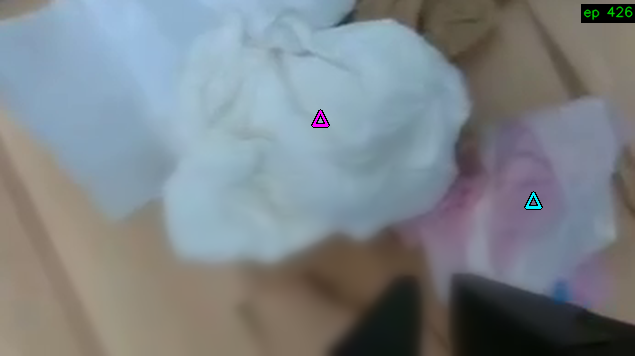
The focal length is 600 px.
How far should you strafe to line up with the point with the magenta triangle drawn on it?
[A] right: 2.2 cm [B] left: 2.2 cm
[B]
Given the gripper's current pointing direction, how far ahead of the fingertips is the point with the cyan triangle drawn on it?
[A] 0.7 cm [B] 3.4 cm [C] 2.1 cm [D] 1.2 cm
[B]
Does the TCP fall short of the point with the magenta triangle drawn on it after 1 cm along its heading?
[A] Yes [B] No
[A]
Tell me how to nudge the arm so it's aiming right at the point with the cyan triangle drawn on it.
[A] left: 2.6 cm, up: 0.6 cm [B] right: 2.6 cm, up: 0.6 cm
[B]
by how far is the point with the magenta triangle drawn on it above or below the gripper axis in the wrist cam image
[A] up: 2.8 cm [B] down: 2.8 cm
[A]
